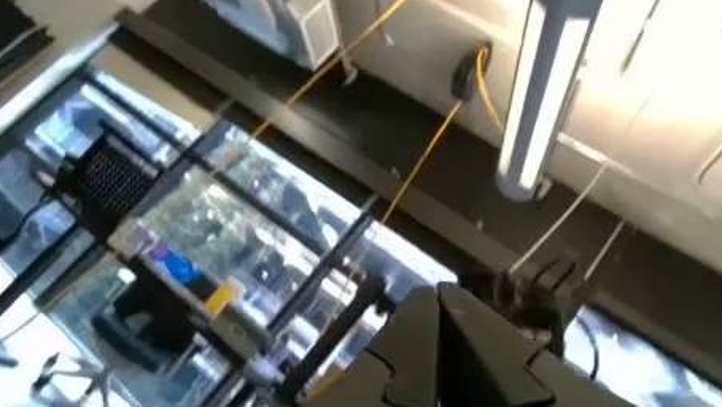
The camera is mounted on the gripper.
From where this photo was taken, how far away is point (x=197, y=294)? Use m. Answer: 2.221 m.
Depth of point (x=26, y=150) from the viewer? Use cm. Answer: 320.7 cm.
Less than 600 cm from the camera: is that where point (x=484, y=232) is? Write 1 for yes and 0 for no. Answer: 1
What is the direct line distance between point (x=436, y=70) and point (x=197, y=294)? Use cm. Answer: 215.7 cm.
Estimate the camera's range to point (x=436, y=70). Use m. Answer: 3.466 m.
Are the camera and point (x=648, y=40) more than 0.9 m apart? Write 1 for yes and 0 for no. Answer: 1
